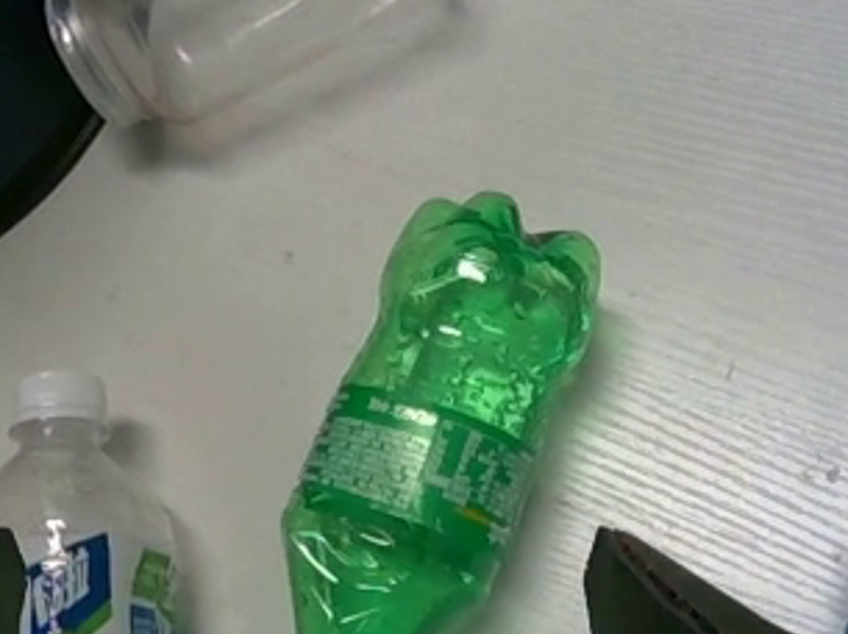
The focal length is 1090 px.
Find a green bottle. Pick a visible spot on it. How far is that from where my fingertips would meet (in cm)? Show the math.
Where the fingertips would meet: pixel (302, 558), depth ≈ 14.9 cm
Green bottle: pixel (437, 435), depth ≈ 28.4 cm
Ahead = object depth - fingertip depth = 28.4 - 14.9 = 13.5 cm
Right of the fingertips ≈ 3.0 cm
Down from the fingertips ≈ -1.7 cm
Straight-line distance = √(ahead² + right² + down²) = √(13.5² + 3.0² + (-1.7)²) = 13.9 cm
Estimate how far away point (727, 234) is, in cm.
32.9
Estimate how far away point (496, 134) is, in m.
0.364
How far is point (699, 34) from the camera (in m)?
0.349
